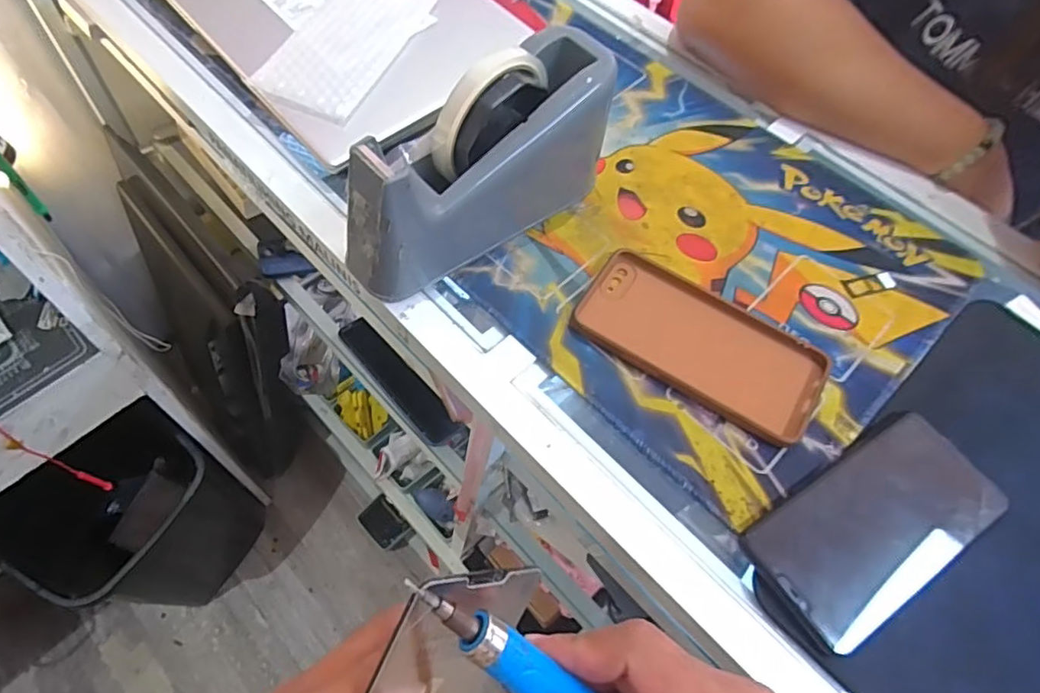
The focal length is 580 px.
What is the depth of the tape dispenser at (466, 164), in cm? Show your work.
Edge pixels: (347, 234), (615, 81)
Real span parallel to the image plane ~ 20.5 cm
Apparent span = sqrt((615 - 347)**2 + (234 - 81)**2) = 309 px
Distance = focal length * real span / apparent span = 580 * 20.5 / 309 = 38.5 cm
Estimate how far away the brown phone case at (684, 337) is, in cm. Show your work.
Edge pixels: (587, 287), (815, 410)
Real span parallel to the image plane ~ 17.5 cm
Apparent span = sqrt((815 - 587)**2 + (410 - 287)**2) = 259 px
Distance = focal length * real span / apparent span = 580 * 17.5 / 259 = 39.2 cm
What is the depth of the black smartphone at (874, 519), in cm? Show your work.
Edge pixels: (787, 602), (959, 449)
Real span parallel to the image plane ~ 13.3 cm
Apparent span = sqrt((959 - 787)**2 + (602 - 449)**2) = 230 px
Distance = focal length * real span / apparent span = 580 * 13.3 / 230 = 33.5 cm
